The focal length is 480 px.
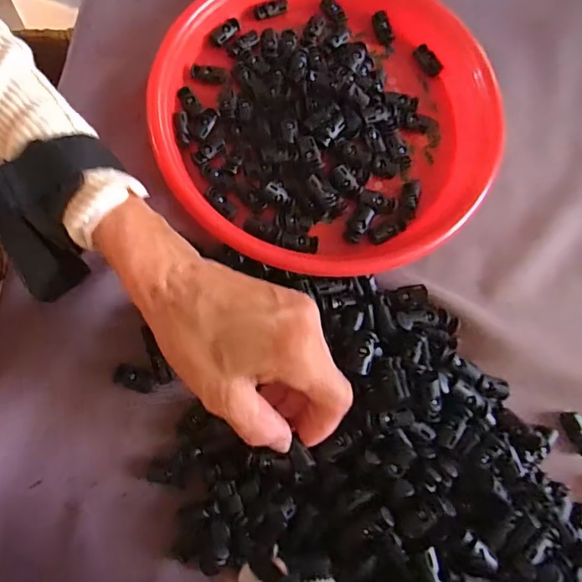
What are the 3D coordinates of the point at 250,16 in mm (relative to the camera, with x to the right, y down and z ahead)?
(-36, -232, 386)

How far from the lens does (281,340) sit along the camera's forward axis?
0.735 feet

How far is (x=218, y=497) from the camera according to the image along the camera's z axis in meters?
0.313

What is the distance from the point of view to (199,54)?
37.0cm

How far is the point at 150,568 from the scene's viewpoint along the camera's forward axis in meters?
0.305

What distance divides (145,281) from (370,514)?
18.9 cm

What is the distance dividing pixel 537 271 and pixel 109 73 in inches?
14.18

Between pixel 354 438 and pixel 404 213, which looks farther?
pixel 404 213

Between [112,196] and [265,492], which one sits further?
[265,492]

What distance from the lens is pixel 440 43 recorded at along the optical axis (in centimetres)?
39.6

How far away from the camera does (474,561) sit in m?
0.305

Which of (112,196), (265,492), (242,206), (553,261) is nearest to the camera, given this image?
(112,196)

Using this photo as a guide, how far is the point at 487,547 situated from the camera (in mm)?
310

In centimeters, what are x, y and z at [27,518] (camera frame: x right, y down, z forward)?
(-17.1, 14.5, 29.8)

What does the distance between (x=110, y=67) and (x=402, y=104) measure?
9.23 inches

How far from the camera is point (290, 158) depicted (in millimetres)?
355

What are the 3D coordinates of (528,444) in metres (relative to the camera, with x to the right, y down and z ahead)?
(0.142, 0.093, 0.347)

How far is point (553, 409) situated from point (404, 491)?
13.1 cm

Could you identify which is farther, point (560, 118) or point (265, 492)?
point (560, 118)

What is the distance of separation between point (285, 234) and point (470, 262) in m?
0.136

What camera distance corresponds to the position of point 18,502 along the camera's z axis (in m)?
0.299

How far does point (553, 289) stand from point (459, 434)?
0.137 m

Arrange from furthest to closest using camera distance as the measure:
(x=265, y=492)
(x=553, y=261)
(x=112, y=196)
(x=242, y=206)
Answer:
(x=553, y=261), (x=242, y=206), (x=265, y=492), (x=112, y=196)
